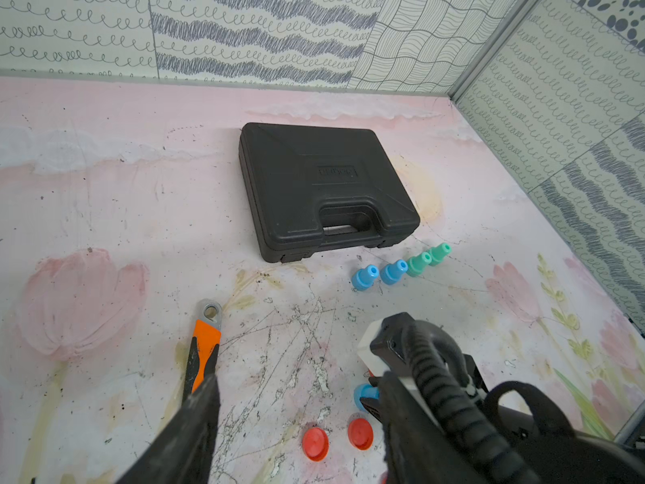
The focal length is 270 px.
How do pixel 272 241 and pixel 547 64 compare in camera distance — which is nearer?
pixel 272 241

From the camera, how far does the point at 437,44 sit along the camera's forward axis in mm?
681

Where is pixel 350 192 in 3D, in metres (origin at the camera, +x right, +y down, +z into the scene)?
(0.037, -0.064, 0.375)

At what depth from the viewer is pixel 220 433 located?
9.99 inches

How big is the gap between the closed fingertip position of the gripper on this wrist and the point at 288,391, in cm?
22.3

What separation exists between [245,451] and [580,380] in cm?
51.1

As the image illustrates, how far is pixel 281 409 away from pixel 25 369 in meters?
0.234

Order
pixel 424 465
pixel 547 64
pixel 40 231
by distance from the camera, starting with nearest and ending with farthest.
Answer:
pixel 424 465
pixel 40 231
pixel 547 64

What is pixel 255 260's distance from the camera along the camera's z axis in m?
0.347

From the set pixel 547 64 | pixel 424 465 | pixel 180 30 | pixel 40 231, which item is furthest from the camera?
pixel 547 64

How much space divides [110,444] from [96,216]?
0.730 feet

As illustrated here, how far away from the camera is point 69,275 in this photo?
0.262 meters

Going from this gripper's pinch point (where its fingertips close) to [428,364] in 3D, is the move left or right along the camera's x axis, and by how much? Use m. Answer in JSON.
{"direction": "right", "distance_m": 0.040}

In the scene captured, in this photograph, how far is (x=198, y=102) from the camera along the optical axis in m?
0.442

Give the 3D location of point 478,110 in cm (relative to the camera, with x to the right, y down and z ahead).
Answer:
(45.1, -36.2, 82.7)

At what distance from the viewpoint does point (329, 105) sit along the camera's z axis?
1.895 feet

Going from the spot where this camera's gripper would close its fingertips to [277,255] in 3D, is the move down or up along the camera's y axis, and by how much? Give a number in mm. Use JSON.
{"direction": "up", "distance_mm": 33}

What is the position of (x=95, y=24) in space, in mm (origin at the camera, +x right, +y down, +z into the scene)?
(-330, -296, 360)

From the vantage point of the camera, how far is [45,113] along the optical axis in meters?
0.330

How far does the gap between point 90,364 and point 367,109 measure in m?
0.632

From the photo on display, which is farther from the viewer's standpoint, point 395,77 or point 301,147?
point 395,77

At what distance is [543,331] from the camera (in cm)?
48.1

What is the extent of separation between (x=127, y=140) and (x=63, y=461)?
0.343 metres

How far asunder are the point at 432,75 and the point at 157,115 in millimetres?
707

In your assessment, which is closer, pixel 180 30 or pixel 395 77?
pixel 180 30

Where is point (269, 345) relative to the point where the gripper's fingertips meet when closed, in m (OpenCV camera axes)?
(-0.053, 0.061, 0.211)

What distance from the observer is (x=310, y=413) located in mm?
292
